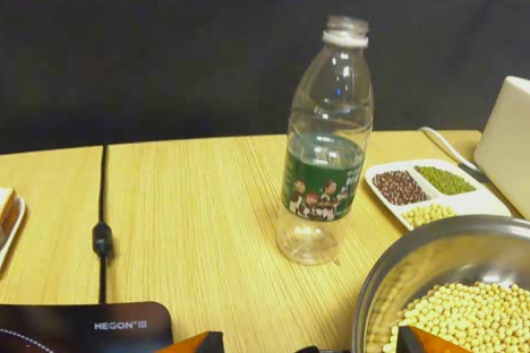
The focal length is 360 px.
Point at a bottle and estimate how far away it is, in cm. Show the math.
Pixel: (331, 115)
Endpoints: (288, 134), (365, 147)
Span in the image = sqrt((365 - 288)**2 + (147 - 134)**2) = 78 px
Physical span ~ 5.2 cm
Distance from the camera = focal length * physical span / span in the image = 360 * 5.2 / 78 = 24.0 cm
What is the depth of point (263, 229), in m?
0.34
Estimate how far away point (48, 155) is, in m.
0.41
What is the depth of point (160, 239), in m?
0.31
